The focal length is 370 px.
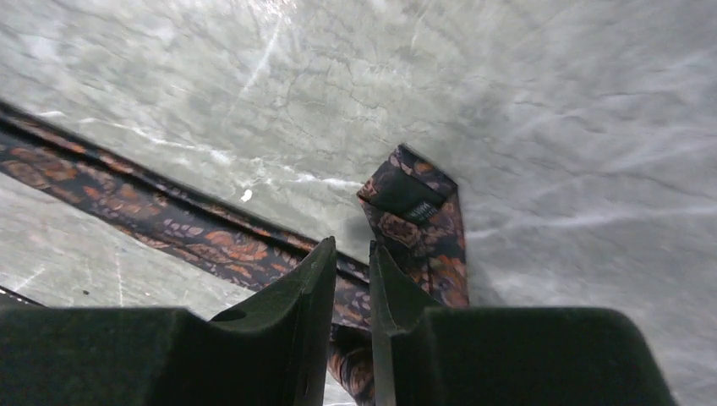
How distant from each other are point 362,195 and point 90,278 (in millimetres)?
234

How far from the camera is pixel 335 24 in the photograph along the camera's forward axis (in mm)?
101

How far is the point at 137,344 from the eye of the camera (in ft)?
0.103

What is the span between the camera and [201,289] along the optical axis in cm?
22.6

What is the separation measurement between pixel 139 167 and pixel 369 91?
0.374 ft

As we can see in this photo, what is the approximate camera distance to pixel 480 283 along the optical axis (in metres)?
0.158

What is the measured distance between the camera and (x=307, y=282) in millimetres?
97

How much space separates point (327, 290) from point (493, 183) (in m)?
0.065

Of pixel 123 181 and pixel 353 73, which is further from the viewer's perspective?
pixel 123 181

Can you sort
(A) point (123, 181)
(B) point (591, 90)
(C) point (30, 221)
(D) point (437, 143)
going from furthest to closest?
(C) point (30, 221) → (A) point (123, 181) → (D) point (437, 143) → (B) point (591, 90)

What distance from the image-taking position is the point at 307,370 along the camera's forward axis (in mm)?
77

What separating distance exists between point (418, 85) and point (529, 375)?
9.1cm

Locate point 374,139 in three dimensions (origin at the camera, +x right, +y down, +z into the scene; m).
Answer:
(0.003, -0.021, 0.123)

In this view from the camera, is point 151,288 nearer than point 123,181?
No

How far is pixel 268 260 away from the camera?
0.176 meters

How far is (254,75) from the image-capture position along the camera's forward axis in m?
0.118

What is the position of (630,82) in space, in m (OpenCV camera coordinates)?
(0.068, -0.030, 0.093)
